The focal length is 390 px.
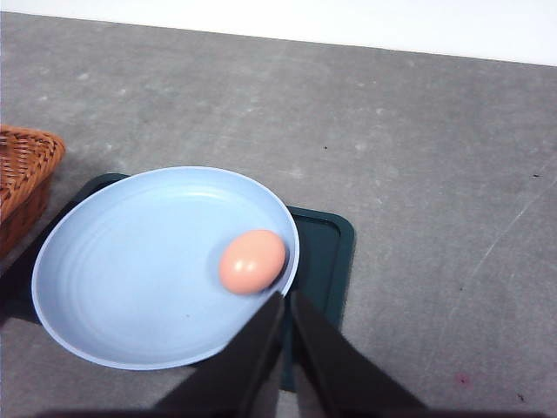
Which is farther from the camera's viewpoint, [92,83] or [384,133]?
[92,83]

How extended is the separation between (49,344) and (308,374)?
277mm

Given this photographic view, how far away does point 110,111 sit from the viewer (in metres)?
0.510

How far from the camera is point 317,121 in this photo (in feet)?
1.634

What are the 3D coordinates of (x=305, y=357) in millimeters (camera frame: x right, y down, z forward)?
(4, 32, 85)

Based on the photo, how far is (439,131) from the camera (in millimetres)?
482

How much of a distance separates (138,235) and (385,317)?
21.9cm

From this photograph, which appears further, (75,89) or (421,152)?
(75,89)

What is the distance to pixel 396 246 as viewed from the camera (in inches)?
13.92

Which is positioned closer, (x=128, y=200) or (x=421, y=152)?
(x=128, y=200)

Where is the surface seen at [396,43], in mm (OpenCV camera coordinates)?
(177, -265, 636)

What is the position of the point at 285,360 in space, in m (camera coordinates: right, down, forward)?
(0.000, 0.042, 0.110)

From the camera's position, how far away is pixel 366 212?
38.4 cm

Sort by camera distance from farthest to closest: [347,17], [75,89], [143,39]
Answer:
[143,39] → [347,17] → [75,89]

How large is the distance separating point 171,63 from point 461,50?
45.4 cm

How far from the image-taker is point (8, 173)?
1.258 ft

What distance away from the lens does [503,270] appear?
33.6cm

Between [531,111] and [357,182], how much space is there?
0.930ft

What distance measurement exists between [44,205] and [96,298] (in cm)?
12.9

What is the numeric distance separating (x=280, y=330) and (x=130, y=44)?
2.246 feet

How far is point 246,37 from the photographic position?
681 mm

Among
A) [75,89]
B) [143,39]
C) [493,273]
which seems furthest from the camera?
[143,39]

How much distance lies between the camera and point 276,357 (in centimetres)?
8.9
